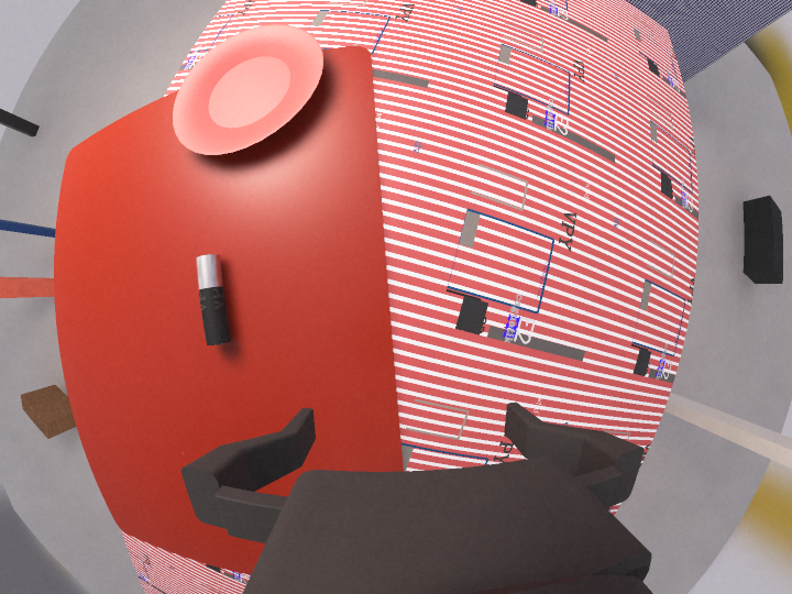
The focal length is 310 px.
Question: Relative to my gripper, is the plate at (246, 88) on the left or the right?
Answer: left

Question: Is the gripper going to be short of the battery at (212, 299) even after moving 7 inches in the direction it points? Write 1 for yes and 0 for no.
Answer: 0

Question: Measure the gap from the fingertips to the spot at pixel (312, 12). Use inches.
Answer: 15.2 inches

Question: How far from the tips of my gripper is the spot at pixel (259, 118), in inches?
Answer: 10.4 inches

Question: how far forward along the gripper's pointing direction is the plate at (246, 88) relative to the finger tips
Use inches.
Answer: 3.5 inches

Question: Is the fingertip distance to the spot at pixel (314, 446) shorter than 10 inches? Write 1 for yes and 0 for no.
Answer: 1

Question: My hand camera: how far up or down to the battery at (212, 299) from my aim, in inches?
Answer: up by 2.2 inches

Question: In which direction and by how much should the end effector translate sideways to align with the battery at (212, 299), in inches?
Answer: left by 5.7 inches

